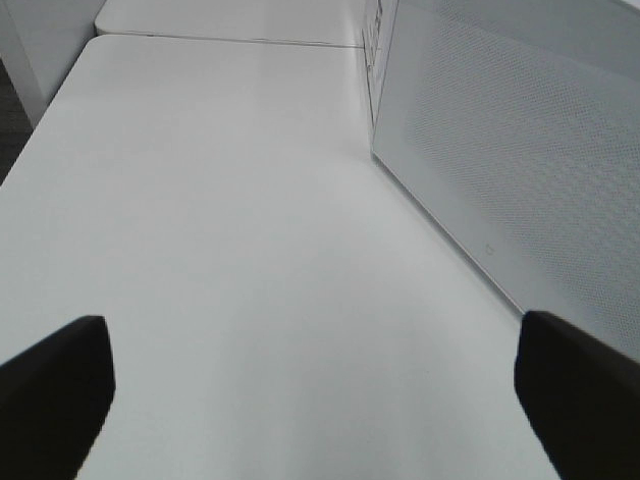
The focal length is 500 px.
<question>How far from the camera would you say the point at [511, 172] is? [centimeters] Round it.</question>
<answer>36 centimeters</answer>
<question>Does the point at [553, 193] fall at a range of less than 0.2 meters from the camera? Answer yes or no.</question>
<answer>No</answer>
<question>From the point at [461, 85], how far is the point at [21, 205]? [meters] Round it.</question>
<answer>0.39 meters</answer>
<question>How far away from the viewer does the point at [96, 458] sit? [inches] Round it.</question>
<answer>12 inches</answer>
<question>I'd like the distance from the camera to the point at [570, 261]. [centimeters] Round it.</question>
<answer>34 centimeters</answer>
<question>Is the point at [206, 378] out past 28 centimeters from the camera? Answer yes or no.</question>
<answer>Yes</answer>
